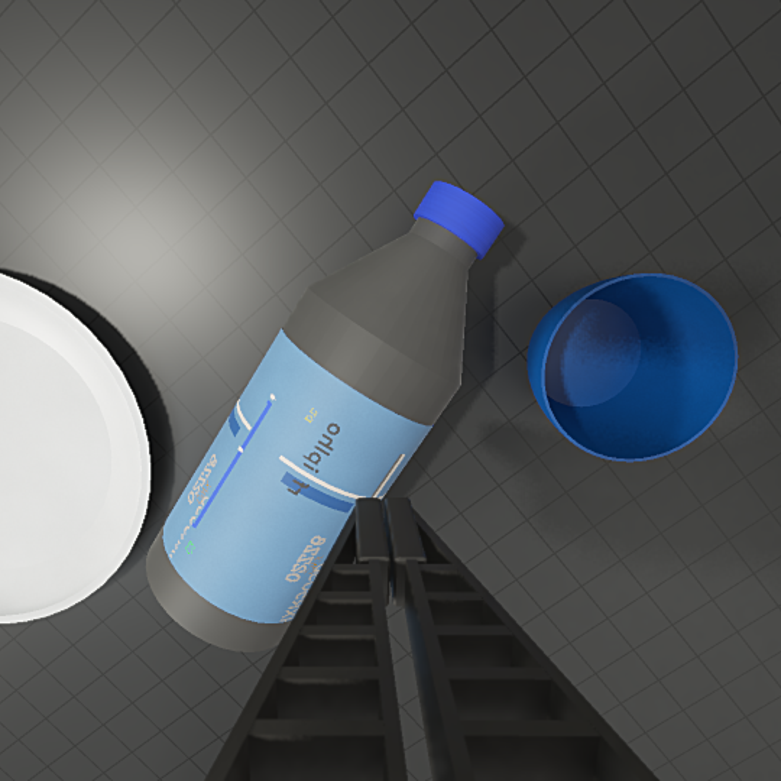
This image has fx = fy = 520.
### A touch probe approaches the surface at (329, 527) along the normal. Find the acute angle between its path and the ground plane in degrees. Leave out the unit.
58

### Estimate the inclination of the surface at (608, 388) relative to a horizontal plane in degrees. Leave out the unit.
1

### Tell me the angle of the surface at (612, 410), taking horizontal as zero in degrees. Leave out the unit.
72

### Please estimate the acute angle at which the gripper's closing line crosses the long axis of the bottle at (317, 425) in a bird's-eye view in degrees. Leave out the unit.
58

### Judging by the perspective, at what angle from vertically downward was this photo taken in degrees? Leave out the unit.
12

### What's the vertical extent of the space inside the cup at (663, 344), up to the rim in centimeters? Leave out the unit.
4.5

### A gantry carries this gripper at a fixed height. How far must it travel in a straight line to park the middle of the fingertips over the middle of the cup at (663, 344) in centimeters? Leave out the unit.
9.6

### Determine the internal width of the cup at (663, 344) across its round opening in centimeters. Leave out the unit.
6.5

